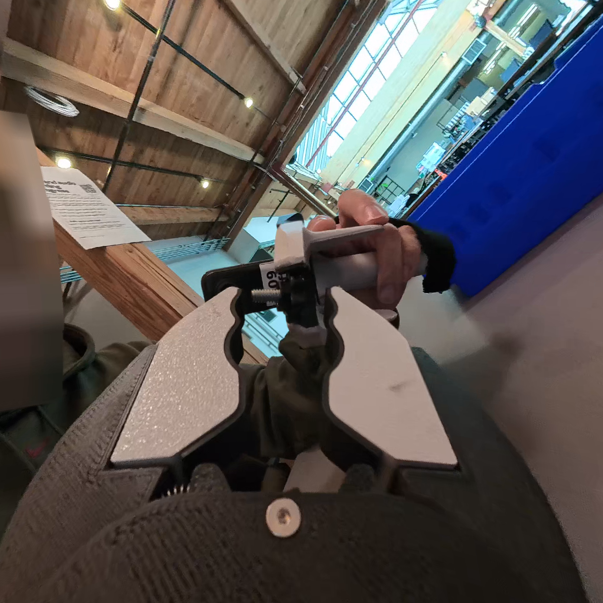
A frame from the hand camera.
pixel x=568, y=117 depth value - 10.7 in
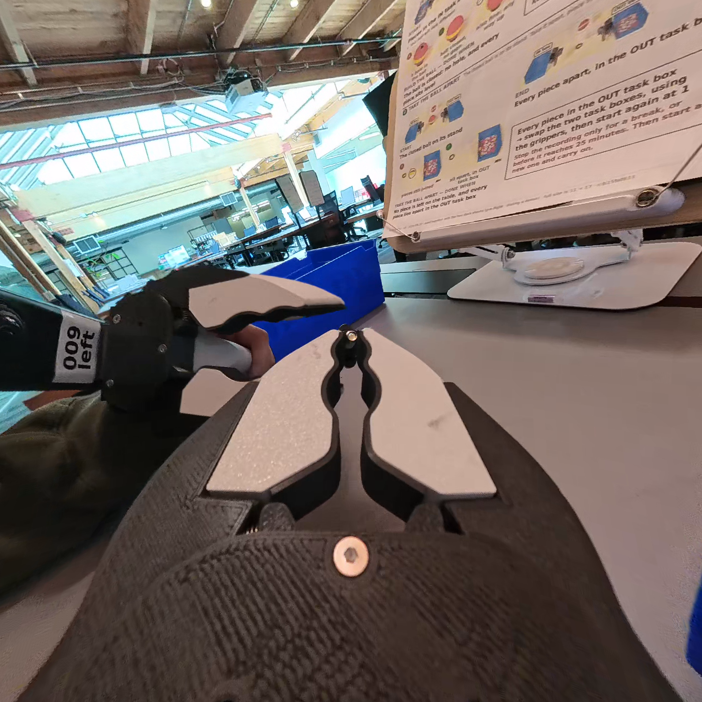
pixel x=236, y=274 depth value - 6.6 in
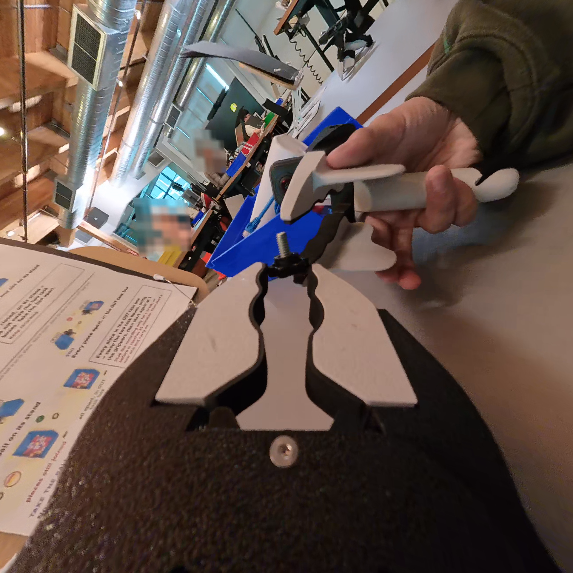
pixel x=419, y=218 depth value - 7.1 in
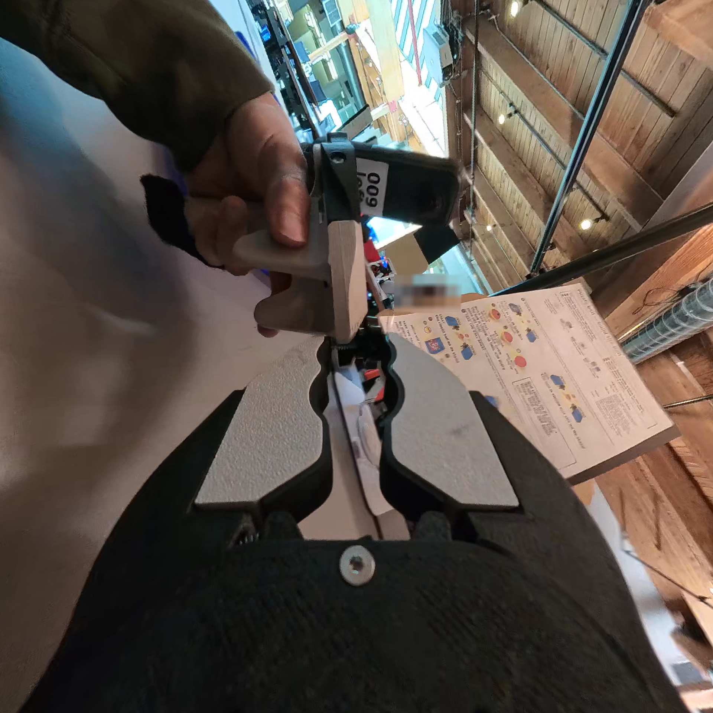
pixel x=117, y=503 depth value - 5.2 in
